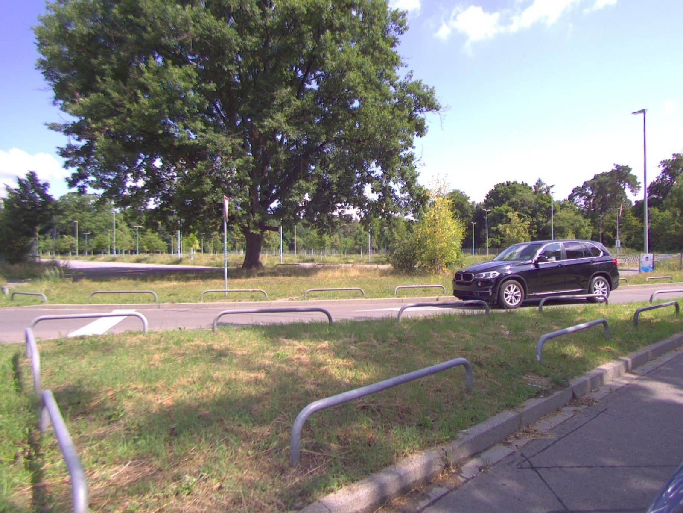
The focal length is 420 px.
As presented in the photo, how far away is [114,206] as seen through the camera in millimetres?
29157

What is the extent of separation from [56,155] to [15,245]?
12105 millimetres

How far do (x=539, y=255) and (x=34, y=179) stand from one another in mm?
31590

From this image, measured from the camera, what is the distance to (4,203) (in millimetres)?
27520

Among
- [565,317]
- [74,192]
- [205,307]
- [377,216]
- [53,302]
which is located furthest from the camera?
[377,216]

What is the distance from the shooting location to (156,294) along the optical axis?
44.7 ft

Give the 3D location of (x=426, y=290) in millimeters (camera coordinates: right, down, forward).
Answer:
(2951, 1116, 14614)

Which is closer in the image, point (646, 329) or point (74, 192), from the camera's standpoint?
point (646, 329)

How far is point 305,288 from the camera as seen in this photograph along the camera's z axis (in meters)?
14.5

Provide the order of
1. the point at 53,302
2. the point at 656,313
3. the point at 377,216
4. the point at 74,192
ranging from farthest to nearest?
1. the point at 377,216
2. the point at 74,192
3. the point at 53,302
4. the point at 656,313

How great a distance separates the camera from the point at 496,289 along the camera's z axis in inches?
409

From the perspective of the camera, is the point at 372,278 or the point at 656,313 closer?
the point at 656,313

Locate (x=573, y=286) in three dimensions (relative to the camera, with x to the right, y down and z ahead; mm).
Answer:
(6148, 759, 10987)

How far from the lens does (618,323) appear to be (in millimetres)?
6733

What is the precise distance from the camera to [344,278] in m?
19.3

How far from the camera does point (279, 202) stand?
29.7 meters

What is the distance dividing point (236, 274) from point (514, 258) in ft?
49.0

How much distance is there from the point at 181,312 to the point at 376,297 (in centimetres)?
547

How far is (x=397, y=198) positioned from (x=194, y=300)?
1602cm

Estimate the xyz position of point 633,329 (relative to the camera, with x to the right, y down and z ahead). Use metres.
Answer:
(4.40, 1.06, 6.23)

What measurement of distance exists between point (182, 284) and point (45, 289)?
465 cm

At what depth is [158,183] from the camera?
27.8 m
